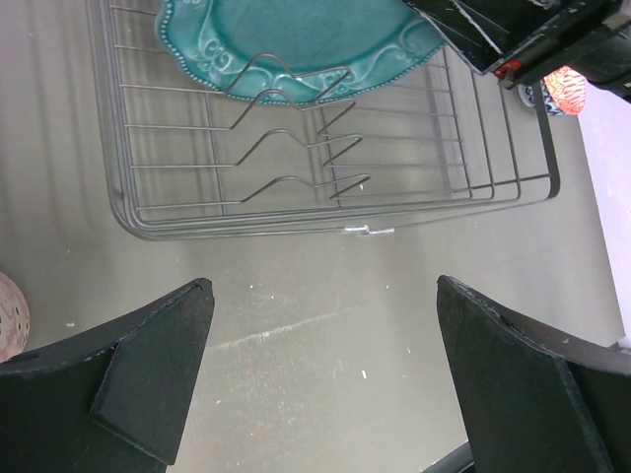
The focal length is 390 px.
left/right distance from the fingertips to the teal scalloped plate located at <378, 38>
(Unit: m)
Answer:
0.041 m to the right
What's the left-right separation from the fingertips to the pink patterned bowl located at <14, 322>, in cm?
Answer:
15.2 cm to the left
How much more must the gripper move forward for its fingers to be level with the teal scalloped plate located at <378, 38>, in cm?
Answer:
22.6 cm
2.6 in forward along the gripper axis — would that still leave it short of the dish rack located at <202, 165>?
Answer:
yep
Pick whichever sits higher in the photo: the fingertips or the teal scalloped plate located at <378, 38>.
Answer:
the teal scalloped plate located at <378, 38>
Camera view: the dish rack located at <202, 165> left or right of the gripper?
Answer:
left
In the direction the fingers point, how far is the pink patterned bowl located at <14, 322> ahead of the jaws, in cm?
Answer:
0.6 cm
